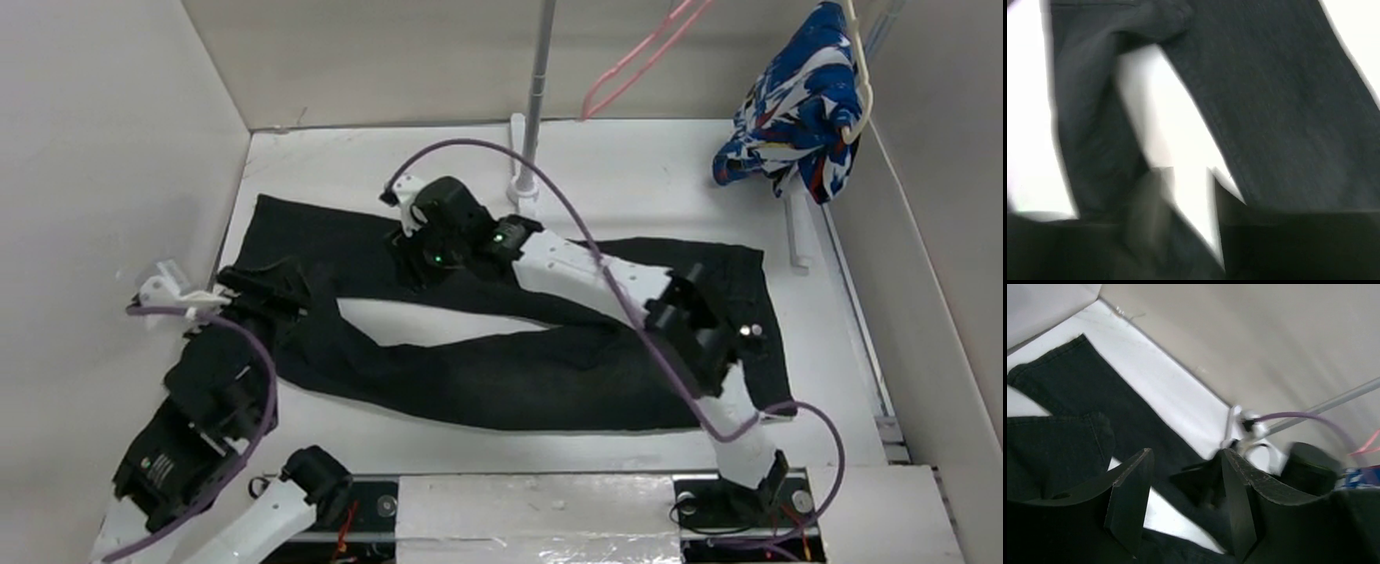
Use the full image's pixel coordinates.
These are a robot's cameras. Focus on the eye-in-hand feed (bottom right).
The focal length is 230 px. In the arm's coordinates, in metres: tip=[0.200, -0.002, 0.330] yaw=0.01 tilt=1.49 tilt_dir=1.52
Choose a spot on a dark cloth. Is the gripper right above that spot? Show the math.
Dark cloth: at (1059, 447)
Where the gripper would land: (1072, 524)
Gap right in the image: about -0.054 m
Gap up in the image: about 0.121 m
Image right, in the arm's axes = (cos(yaw), sin(yaw)) = (cos(0.01), sin(0.01)) = (1.000, 0.010)
Image up, in the arm's axes = (-sin(yaw), cos(yaw)) = (-0.010, 1.000)
Move = gap right * image right + gap up * image up = -0.054 * (1.000, 0.010) + 0.121 * (-0.010, 1.000) = (-0.055, 0.120) m
Goal = tip + move = (0.200, -0.002) + (-0.055, 0.120) = (0.145, 0.118) m
Length of the move = sqrt((-0.055)^2 + 0.120^2) = 0.132 m
Lined up (within 0.02 m)? 0.132 >= 0.02, so no
